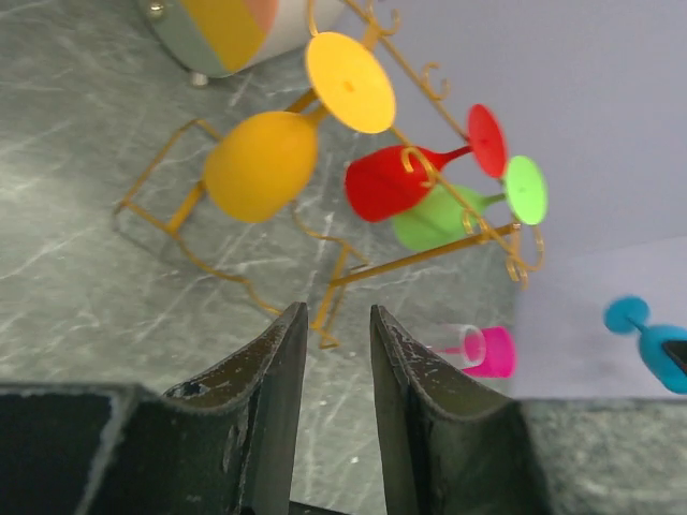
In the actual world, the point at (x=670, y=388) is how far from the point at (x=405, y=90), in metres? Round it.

roughly 0.64 metres

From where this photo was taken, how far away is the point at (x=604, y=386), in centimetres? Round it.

roughly 86 centimetres

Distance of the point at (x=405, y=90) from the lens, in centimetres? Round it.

roughly 79 centimetres

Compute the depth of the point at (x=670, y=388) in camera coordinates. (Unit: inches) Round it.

roughly 23 inches

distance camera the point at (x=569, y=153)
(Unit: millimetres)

roughly 809 millimetres

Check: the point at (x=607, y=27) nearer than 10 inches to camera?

no

